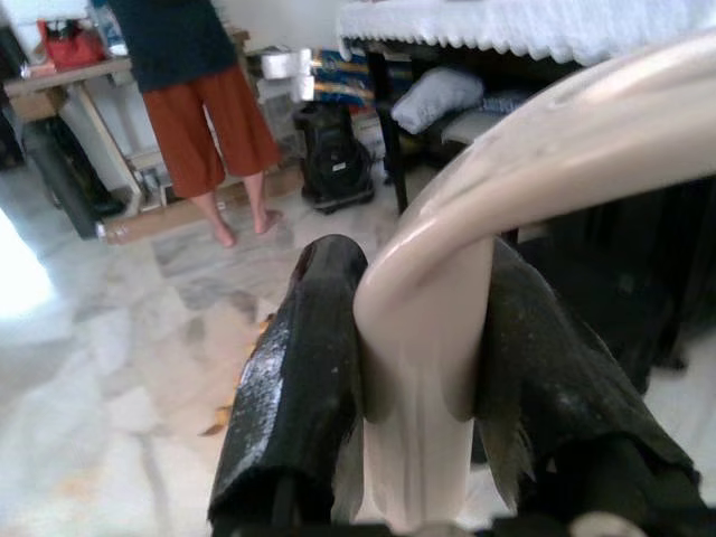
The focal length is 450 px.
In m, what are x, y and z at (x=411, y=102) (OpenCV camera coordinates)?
(0.154, -0.429, 1.224)

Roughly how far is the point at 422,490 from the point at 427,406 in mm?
28

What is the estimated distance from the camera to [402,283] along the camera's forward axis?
0.196ft

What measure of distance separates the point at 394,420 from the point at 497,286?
2.8cm

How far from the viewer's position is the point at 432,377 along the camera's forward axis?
6.9cm

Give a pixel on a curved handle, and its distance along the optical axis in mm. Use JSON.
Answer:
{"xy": [559, 157], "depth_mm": 66}

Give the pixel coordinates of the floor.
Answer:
(102, 370)

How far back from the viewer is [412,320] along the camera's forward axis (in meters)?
0.06

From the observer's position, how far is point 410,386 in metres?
0.07

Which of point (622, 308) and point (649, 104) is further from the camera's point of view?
point (622, 308)

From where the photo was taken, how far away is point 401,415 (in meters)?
0.08

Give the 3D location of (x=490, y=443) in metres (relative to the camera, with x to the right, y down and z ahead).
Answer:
(0.022, 0.030, 0.074)

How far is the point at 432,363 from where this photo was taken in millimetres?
67

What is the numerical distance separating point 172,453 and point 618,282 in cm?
99.4

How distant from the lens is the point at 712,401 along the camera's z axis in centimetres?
87.3

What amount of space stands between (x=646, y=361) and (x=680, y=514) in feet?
3.10

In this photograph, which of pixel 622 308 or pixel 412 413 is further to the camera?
pixel 622 308

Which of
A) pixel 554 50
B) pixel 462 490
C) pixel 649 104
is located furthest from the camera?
pixel 554 50

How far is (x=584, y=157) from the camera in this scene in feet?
0.21
